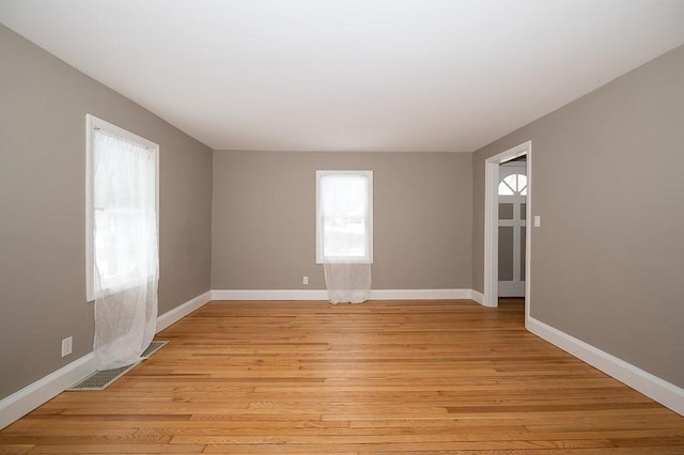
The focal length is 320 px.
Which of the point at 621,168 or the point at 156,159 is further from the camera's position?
the point at 156,159

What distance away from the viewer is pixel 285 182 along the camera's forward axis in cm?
552

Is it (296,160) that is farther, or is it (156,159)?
(296,160)

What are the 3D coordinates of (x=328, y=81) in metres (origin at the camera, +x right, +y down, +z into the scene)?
(-0.12, -1.28, 2.80)

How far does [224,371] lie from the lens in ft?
9.38

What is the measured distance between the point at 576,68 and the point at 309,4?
7.26 feet

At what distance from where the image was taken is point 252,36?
2.13 m

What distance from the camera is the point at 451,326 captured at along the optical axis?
4137 millimetres

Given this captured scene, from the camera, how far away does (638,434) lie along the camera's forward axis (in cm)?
201

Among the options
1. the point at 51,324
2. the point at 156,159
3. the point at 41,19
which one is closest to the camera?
the point at 41,19

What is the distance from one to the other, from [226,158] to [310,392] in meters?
4.26

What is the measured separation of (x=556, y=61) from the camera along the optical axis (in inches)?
96.5

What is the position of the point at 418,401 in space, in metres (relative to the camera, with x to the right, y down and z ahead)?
(0.57, 1.29, 2.37)

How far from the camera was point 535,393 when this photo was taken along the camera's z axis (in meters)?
2.49

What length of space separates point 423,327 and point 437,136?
2.66m

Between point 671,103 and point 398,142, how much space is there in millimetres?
3053

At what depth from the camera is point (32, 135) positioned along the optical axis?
2.23m

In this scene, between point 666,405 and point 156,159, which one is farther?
point 156,159

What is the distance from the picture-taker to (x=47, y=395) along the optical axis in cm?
234

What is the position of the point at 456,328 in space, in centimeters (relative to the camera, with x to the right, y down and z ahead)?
(146, 128, 405)

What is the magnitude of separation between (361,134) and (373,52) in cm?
211

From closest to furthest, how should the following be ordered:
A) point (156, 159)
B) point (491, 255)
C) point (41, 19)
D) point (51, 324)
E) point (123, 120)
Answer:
point (41, 19)
point (51, 324)
point (123, 120)
point (156, 159)
point (491, 255)

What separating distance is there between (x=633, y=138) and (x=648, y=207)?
23.4 inches
